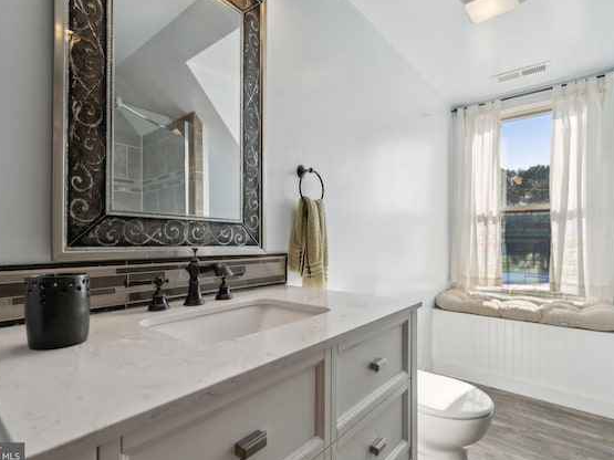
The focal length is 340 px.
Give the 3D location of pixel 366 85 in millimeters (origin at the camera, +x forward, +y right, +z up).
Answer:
(2046, 360, 873)

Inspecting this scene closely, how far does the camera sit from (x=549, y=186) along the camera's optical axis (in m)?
2.89

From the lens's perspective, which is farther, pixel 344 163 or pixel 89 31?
pixel 344 163

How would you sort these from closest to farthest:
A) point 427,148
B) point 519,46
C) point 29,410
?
point 29,410 < point 519,46 < point 427,148

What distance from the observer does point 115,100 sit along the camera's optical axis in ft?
3.07

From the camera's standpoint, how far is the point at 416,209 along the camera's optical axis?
8.67 ft

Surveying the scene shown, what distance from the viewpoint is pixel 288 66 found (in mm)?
1523

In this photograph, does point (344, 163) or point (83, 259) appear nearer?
point (83, 259)

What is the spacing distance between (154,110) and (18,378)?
81cm

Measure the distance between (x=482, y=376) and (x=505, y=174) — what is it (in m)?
1.80

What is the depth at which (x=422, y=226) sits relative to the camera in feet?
8.91

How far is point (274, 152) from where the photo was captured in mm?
1449

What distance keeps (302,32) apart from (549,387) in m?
2.94

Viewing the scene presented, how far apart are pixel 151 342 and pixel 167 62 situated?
2.94ft

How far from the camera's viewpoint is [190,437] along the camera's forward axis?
1.61ft

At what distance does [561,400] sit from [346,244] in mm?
2098

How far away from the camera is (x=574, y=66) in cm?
255

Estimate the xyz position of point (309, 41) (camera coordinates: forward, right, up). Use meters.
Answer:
(1.64, 0.01, 0.91)

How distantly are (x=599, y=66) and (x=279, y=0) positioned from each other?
8.35 feet

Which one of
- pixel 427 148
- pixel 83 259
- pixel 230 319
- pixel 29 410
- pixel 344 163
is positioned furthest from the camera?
pixel 427 148

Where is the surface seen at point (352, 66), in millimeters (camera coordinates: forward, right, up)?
(1924, 257, 928)

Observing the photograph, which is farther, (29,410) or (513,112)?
(513,112)

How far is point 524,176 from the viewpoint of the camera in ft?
9.96
